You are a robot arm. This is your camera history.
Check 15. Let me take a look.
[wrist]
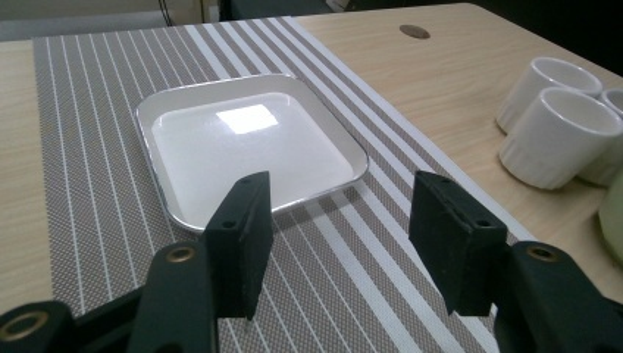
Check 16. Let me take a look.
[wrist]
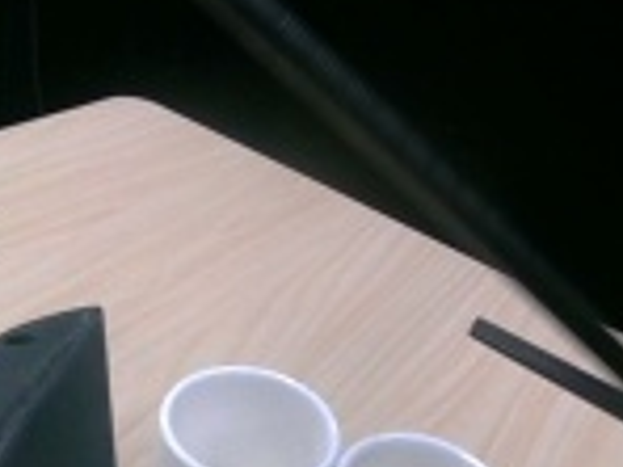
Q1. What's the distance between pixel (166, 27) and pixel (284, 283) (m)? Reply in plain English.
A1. Close to 0.978 m.

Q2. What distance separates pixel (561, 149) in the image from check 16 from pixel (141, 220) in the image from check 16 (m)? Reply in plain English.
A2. Straight line: 0.699 m.

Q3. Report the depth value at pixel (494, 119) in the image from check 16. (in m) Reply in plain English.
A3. 1.146 m from the camera.

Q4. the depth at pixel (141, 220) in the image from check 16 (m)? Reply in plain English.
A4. 0.545 m or so.

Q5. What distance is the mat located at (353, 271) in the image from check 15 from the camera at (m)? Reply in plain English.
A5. The depth is 0.203 m.

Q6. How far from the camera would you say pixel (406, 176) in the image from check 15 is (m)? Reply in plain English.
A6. It's roughly 0.269 m from the lens.

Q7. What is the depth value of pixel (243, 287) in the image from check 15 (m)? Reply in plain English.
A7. It's roughly 0.071 m from the lens.

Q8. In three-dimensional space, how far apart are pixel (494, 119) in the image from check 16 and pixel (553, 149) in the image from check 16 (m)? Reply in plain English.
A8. Close to 0.083 m.

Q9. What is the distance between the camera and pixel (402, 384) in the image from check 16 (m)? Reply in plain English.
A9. The depth is 0.467 m.

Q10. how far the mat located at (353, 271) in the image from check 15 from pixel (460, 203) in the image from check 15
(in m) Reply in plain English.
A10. ~0.135 m

